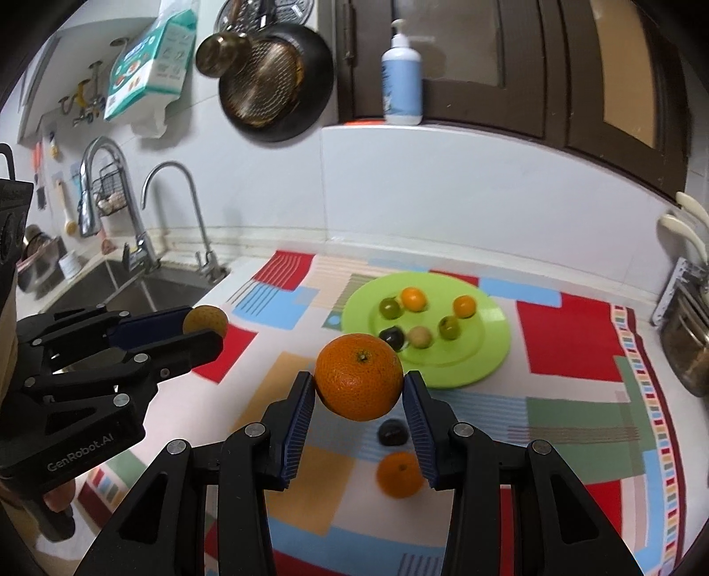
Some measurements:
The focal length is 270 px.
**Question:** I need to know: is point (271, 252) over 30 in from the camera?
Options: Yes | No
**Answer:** No

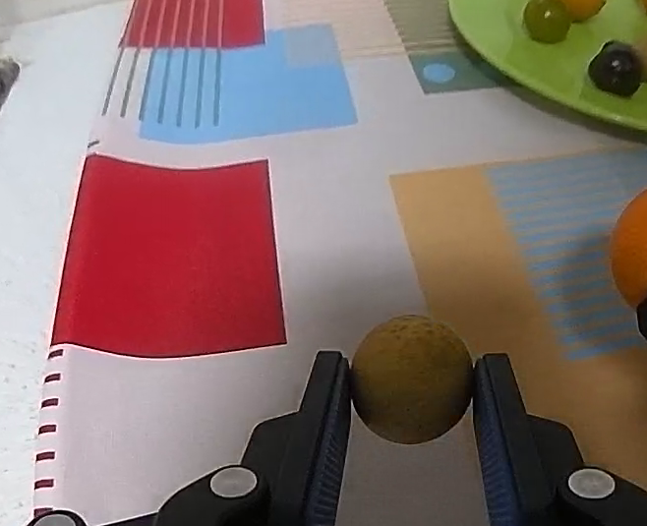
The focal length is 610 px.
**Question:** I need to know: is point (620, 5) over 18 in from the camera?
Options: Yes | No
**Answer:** No

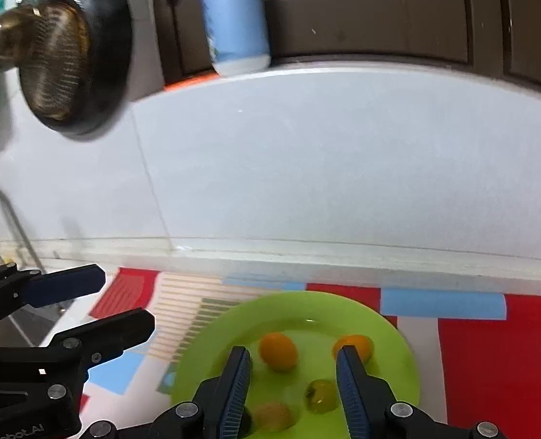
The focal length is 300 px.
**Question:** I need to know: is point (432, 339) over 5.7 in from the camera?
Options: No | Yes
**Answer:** Yes

